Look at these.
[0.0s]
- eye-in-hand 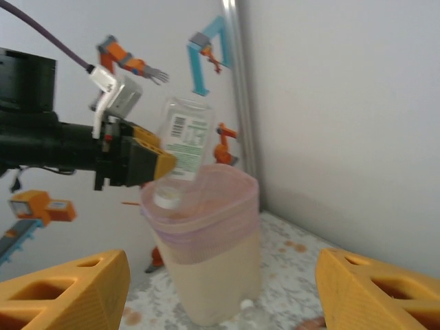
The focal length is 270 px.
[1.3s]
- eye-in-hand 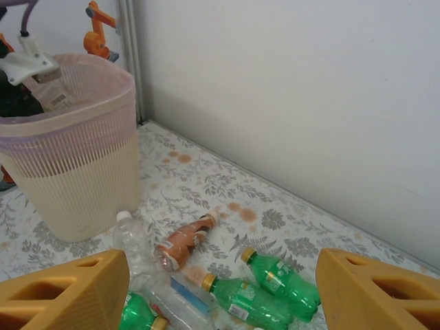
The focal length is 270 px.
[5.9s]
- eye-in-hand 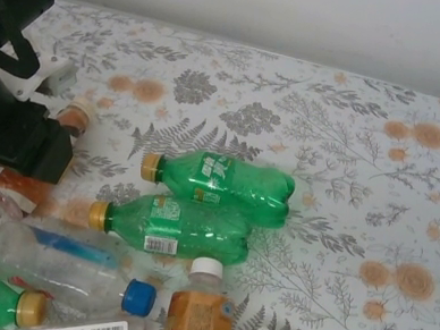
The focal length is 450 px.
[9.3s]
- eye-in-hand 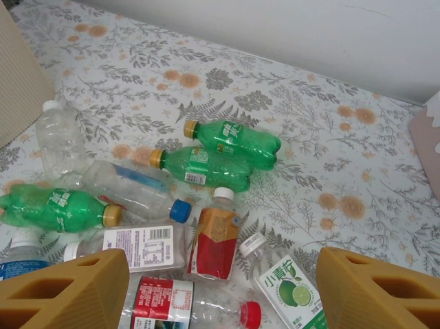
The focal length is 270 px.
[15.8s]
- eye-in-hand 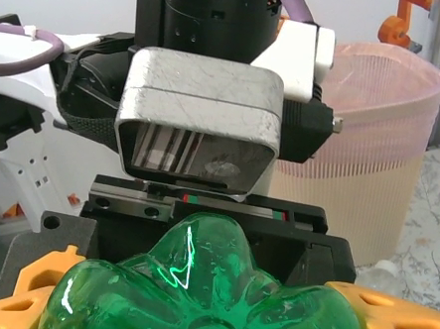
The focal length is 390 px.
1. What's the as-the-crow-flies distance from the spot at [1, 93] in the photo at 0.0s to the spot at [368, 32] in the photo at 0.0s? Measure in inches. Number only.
26
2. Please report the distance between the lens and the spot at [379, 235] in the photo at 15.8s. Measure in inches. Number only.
24
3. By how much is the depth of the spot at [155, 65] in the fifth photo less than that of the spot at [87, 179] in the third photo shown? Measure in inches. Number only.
16
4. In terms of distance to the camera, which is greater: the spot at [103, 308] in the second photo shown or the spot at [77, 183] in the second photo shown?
spot at [77, 183] in the second photo shown
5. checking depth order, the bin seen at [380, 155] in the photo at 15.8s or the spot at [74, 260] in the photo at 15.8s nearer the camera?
spot at [74, 260] in the photo at 15.8s
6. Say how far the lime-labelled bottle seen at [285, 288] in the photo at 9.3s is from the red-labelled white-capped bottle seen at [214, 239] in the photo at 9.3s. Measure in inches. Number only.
4
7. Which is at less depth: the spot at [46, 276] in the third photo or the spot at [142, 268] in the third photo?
spot at [46, 276] in the third photo
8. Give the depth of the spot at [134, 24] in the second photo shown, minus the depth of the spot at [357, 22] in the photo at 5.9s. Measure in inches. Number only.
6
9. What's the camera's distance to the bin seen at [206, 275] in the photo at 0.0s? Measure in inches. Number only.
22
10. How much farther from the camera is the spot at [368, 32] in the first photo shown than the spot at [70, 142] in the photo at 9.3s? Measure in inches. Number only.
4
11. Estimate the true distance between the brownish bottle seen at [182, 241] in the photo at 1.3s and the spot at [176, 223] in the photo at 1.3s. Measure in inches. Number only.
4
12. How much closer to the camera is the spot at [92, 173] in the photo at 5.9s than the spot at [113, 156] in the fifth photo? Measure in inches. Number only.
13
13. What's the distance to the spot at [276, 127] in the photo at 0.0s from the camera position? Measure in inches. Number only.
36
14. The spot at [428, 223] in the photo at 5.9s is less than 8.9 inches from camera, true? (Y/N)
N
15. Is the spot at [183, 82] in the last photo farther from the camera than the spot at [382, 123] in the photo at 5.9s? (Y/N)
N
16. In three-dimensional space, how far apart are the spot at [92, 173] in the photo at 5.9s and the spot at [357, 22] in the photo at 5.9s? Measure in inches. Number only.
16
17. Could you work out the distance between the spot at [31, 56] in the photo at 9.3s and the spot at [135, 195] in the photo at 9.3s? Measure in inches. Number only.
12
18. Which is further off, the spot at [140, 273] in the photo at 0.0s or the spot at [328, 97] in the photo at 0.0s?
spot at [140, 273] in the photo at 0.0s
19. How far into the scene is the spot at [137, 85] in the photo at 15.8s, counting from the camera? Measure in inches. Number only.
4
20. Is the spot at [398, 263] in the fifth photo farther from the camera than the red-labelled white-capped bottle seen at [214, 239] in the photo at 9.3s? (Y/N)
Y
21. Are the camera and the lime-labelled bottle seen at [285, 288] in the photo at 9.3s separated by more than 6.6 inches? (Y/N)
Y
